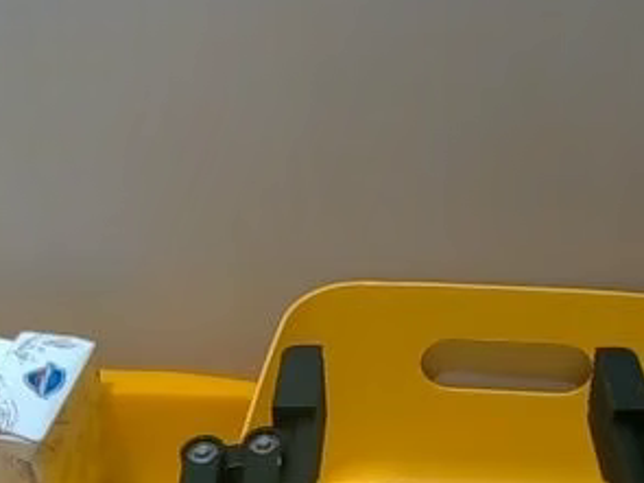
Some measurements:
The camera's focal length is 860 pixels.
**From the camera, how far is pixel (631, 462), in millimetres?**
Around 145 mm.

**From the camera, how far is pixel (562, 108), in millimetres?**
Around 336 mm.

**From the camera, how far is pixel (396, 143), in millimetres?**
Around 355 mm.

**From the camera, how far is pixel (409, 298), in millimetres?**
Around 392 mm.

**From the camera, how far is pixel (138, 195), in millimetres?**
Around 386 mm.

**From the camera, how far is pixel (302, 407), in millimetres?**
Around 159 mm.

